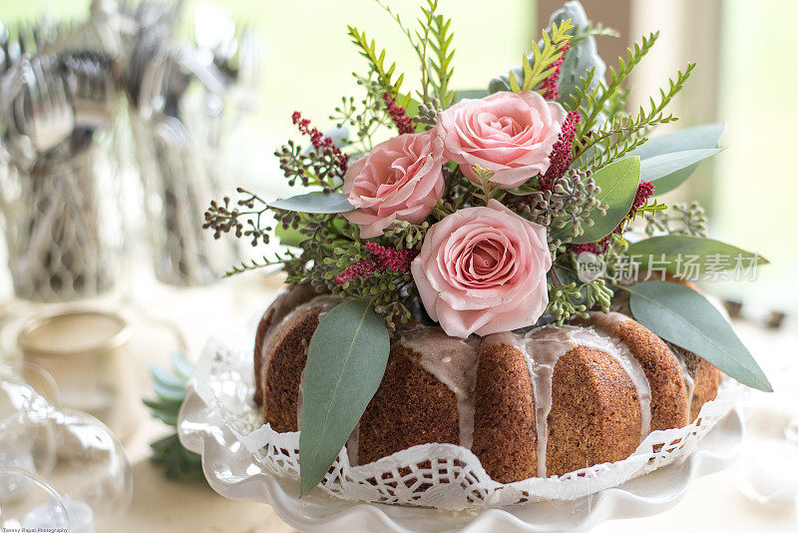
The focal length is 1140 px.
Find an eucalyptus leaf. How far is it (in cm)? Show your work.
Pixel: (339, 383)
Edges: (303, 493), (363, 299)
Size in the image = √((363 - 303)² + (493 - 299)²) = 203 px
Actual size ≈ 10.5 cm
Distance from the camera = focal length × actual size / size in the image = 1140 × 10.5 / 203 = 59.0 cm
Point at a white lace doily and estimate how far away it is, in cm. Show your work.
Pixel: (425, 462)
Edges: (182, 430), (692, 450)
Size in the image = √((692 - 182)² + (450 - 430)²) = 510 px
Actual size ≈ 26.9 cm
Distance from the camera = focal length × actual size / size in the image = 1140 × 26.9 / 510 = 60.1 cm
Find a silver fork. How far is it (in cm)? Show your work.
Pixel: (47, 105)
Edges: (43, 56), (51, 149)
Size in the image = √((51 - 43)² + (149 - 56)²) = 93 px
Actual size ≈ 6.9 cm
Distance from the camera = focal length × actual size / size in the image = 1140 × 6.9 / 93 = 84.6 cm
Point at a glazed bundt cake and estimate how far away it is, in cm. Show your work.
Pixel: (498, 387)
Edges: (258, 375), (709, 399)
Size in the image = √((709 - 258)² + (399 - 375)²) = 452 px
Actual size ≈ 23.9 cm
Distance from the camera = focal length × actual size / size in the image = 1140 × 23.9 / 452 = 60.3 cm
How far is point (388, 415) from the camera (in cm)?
60.1
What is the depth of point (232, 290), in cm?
113.3
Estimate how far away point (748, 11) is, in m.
1.01
